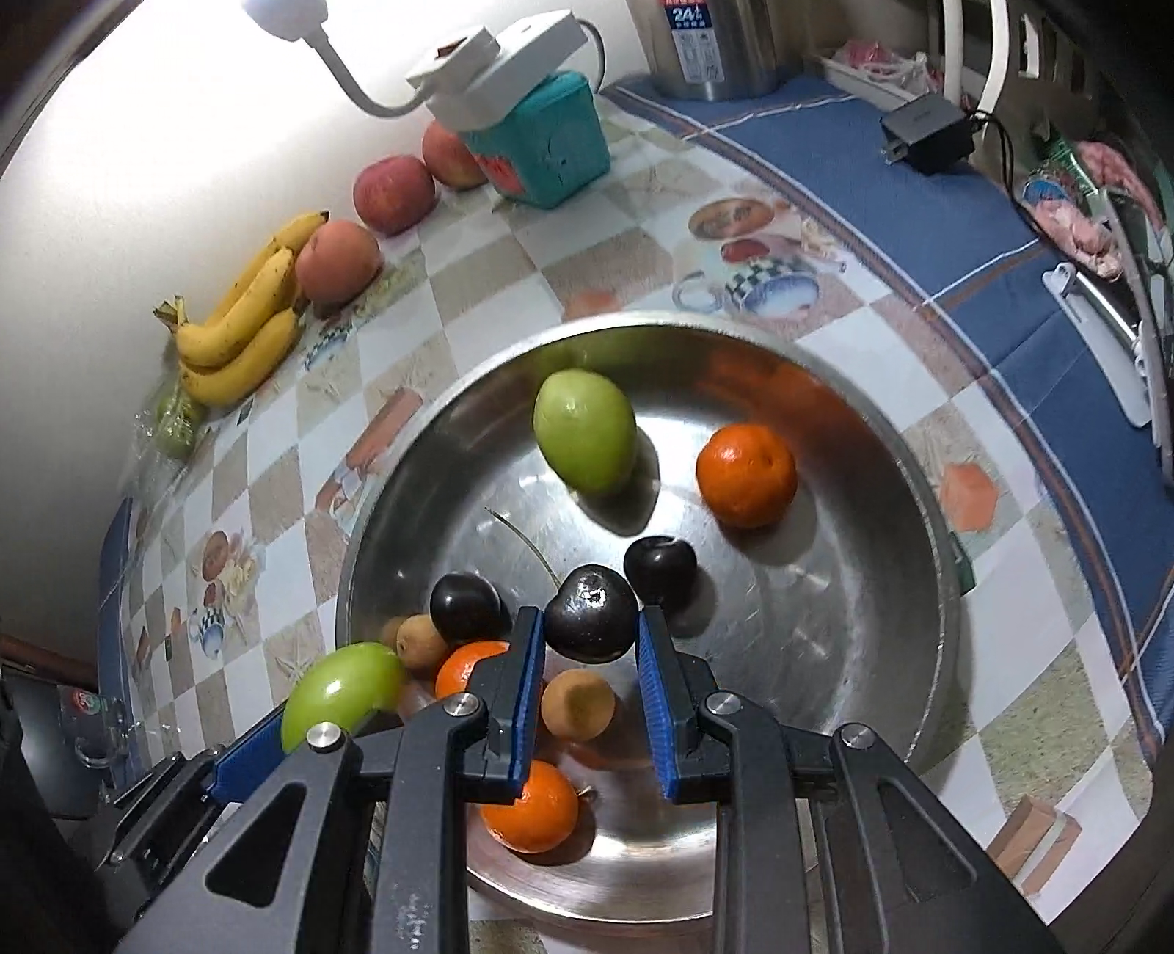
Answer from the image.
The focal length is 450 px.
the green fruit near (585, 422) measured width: 39 mm.
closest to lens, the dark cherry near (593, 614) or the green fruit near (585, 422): The dark cherry.
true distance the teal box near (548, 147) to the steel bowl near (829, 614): 301 mm.
